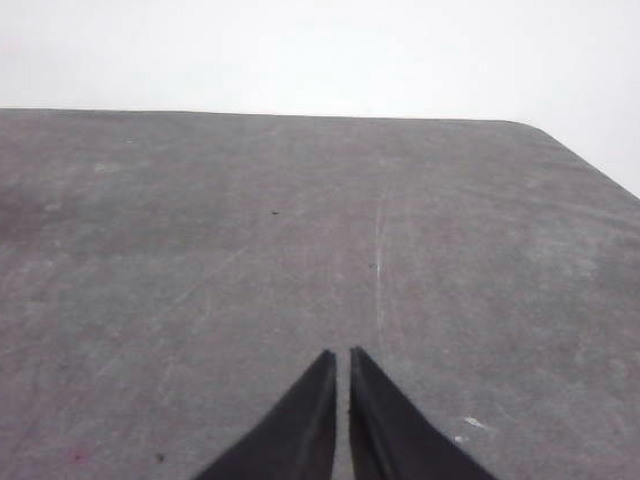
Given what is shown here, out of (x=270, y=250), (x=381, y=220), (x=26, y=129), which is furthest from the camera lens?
(x=26, y=129)

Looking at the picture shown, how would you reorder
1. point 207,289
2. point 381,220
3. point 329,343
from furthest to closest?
1. point 381,220
2. point 207,289
3. point 329,343

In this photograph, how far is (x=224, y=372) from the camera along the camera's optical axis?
29.0 cm

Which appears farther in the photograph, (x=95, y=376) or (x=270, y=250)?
(x=270, y=250)

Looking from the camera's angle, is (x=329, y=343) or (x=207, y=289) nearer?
(x=329, y=343)

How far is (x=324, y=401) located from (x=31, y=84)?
72.0cm

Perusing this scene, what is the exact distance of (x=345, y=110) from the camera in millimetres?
719

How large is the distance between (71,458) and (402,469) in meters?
0.22

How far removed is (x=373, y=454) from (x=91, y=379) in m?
0.24

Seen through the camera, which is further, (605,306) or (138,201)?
(138,201)

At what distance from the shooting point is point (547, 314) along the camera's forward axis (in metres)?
0.35

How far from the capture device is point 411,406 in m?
0.10

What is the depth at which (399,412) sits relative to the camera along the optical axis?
0.09 meters

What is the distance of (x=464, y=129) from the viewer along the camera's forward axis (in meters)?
0.70

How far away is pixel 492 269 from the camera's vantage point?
39.5 cm

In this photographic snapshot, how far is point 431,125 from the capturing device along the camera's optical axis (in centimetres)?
70.7

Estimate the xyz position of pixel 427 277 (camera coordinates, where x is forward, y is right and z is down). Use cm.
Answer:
(38.1, 8.0, 2.8)

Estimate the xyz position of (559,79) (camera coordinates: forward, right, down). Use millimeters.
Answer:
(715, 336, -225)

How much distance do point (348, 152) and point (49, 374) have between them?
1.323 ft

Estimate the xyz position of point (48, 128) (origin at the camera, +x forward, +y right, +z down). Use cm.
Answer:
(61.8, -31.5, -13.0)

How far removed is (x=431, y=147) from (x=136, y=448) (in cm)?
49.3

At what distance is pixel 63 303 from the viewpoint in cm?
33.7

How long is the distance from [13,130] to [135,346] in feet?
1.40
